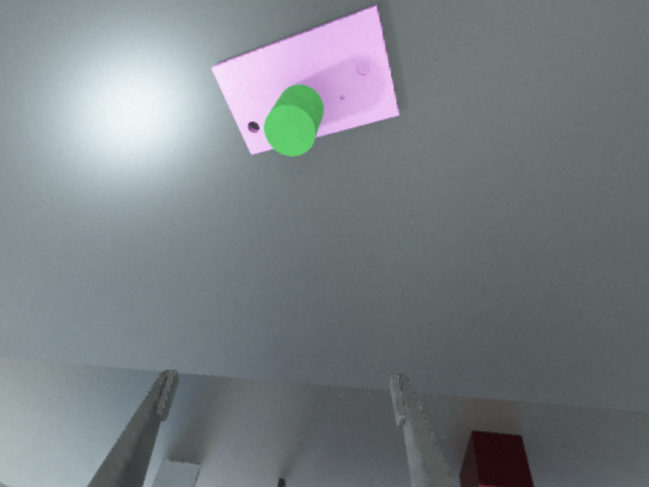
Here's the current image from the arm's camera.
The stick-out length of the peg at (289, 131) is 49 mm.
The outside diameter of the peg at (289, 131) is 43 mm.
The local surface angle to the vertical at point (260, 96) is 90 degrees.
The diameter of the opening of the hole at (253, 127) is 12 mm.
